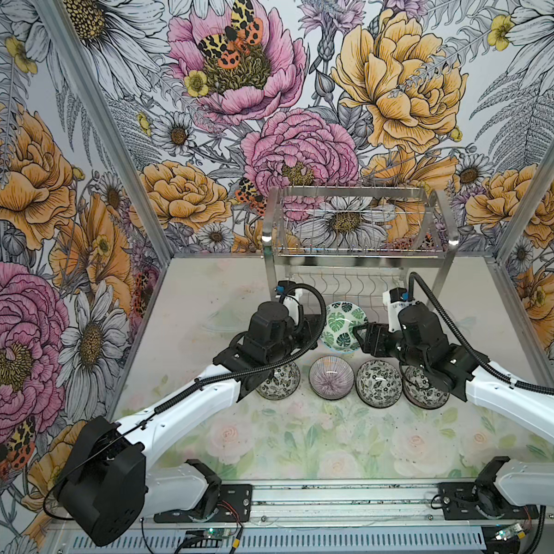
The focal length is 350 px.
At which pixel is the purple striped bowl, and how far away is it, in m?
(331, 377), 0.913 m
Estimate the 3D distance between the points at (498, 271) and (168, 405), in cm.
114.7
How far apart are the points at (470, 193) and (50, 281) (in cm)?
112.5
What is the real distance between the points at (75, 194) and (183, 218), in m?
0.358
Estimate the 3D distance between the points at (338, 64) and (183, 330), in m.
0.808
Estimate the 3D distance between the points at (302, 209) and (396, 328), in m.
0.562
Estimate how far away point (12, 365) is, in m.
0.638
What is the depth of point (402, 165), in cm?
101.9
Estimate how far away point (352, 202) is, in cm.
110.9
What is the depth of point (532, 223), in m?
1.112
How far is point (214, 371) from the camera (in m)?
0.566
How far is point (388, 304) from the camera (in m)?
0.737
